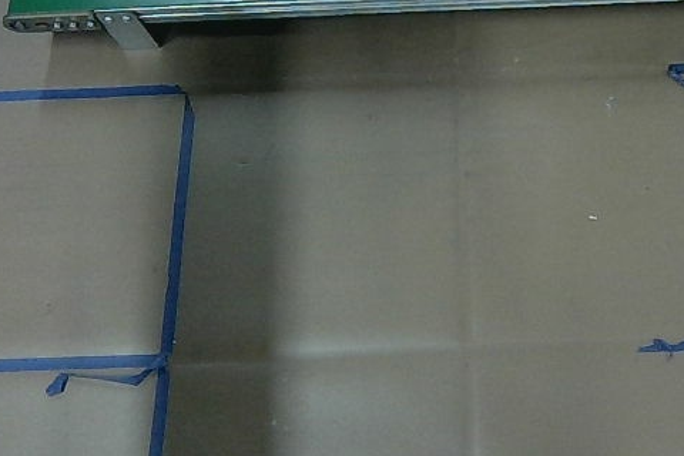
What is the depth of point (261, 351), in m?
0.797
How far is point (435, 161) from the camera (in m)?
0.855
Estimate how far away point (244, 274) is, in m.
0.825
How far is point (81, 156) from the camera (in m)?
0.873
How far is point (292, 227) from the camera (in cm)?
83.6
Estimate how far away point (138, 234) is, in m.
0.840
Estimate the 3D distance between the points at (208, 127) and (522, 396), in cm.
35.2
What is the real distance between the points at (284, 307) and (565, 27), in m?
0.347
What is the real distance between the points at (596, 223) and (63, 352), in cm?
44.5
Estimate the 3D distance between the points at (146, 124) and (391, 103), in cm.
21.9
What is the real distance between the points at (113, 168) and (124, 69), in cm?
9.6
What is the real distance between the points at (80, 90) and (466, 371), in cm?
42.9
